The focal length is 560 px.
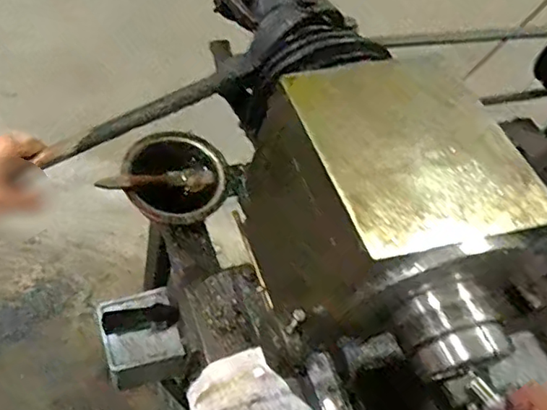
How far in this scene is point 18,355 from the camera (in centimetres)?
121.7

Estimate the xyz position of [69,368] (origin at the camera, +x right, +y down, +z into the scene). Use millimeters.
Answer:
(-469, 376, 1240)

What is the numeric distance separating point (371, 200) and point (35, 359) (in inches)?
42.22

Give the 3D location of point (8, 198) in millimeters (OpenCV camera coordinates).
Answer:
(-702, -15, 1388)

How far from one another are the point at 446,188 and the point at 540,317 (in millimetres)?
381

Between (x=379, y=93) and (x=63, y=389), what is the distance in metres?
1.06

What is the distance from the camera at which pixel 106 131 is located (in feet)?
1.65

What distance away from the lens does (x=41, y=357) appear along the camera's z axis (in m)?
1.23

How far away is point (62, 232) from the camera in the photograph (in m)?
1.42

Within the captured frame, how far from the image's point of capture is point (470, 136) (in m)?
0.47

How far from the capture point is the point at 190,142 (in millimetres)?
715

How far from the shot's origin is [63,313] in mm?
1297

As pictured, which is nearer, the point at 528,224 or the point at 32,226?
the point at 528,224

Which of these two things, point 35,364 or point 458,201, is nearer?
point 458,201

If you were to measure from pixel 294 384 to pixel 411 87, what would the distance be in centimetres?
31.0

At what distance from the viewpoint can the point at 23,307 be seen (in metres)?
1.30

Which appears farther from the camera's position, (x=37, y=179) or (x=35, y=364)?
(x=37, y=179)

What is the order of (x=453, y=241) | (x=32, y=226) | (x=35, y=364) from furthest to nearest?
(x=32, y=226) > (x=35, y=364) > (x=453, y=241)

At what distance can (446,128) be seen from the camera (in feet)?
1.55

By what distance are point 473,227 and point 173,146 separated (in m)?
0.40

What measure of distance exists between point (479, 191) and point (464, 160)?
0.092 feet

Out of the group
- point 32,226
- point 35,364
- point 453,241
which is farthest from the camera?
point 32,226

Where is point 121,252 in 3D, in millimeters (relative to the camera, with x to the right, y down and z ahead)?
(-409, 127, 1470)
